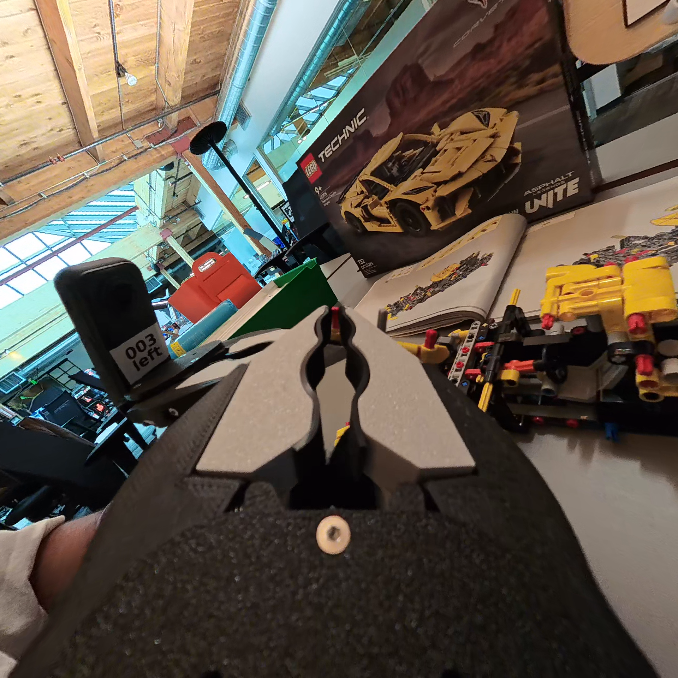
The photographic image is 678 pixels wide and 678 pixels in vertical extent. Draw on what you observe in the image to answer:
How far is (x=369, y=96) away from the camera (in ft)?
1.279

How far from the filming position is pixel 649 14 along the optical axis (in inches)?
9.25

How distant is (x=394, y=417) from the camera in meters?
0.076

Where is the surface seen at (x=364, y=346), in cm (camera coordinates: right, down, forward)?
(0.9, 0.3, 10.4)

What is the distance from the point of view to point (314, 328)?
114 mm

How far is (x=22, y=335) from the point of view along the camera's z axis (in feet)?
15.889

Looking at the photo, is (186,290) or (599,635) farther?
(186,290)

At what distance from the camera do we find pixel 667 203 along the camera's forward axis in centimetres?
25.0

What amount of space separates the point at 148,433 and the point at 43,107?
4.138 meters

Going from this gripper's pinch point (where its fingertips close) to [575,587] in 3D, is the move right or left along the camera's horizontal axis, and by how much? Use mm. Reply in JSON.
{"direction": "right", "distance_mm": 40}

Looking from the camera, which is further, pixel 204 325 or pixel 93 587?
pixel 204 325

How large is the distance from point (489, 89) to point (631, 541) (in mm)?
413

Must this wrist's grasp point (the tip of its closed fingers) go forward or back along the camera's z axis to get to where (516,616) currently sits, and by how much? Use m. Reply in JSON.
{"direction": "back", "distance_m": 0.111}

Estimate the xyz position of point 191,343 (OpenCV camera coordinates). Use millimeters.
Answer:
(-533, 15, 1029)

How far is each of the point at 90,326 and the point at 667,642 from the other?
0.296 metres

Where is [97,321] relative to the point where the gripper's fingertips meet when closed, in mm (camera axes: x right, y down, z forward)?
(-149, 5, 24)

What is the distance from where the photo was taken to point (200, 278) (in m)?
1.304

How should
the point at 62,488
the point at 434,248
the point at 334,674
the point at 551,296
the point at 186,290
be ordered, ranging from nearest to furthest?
1. the point at 334,674
2. the point at 551,296
3. the point at 434,248
4. the point at 62,488
5. the point at 186,290

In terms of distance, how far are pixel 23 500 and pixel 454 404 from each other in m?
3.574

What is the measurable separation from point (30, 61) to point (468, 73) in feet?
15.052

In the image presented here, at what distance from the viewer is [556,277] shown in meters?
0.167

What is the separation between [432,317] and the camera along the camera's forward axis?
305 millimetres

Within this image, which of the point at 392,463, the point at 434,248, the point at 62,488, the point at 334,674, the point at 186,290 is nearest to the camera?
the point at 334,674

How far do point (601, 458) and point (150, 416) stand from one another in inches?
9.41

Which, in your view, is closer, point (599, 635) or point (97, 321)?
point (599, 635)

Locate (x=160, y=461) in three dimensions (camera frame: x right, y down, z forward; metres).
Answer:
(-0.041, 0.028, 0.066)

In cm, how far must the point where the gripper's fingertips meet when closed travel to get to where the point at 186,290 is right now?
139.9
